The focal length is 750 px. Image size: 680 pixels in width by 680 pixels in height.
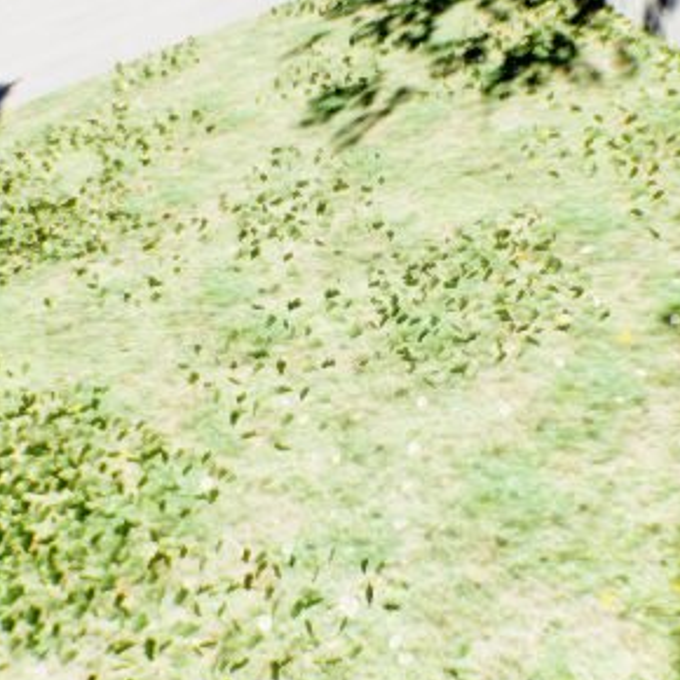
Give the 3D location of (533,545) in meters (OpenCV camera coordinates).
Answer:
(0.99, 1.04, 3.86)

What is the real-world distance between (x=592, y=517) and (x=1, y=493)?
3995mm

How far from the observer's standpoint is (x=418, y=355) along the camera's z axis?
508 cm

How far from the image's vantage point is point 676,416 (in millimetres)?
4102

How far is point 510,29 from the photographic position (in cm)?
824

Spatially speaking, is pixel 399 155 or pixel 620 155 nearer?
pixel 620 155

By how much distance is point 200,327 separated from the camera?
6.11 m

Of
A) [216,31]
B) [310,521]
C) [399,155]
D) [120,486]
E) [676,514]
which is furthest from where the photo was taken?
[216,31]

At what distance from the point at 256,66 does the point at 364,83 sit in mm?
2209

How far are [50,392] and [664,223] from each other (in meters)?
4.86

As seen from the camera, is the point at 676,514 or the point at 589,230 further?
the point at 589,230

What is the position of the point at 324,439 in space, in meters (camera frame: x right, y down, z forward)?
(-0.09, 0.62, 4.83)

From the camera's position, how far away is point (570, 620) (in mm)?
3543

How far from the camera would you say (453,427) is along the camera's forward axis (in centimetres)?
455

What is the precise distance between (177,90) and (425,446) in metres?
7.43

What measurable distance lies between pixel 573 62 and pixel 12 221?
635cm

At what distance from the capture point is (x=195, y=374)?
563cm

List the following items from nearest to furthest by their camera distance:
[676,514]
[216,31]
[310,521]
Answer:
1. [676,514]
2. [310,521]
3. [216,31]

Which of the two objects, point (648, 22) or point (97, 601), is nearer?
point (97, 601)

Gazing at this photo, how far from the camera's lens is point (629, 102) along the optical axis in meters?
6.43

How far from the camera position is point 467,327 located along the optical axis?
5.12 meters

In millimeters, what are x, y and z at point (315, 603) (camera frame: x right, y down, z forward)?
(-122, 1375, 4043)

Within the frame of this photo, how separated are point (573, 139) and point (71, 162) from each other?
624 centimetres
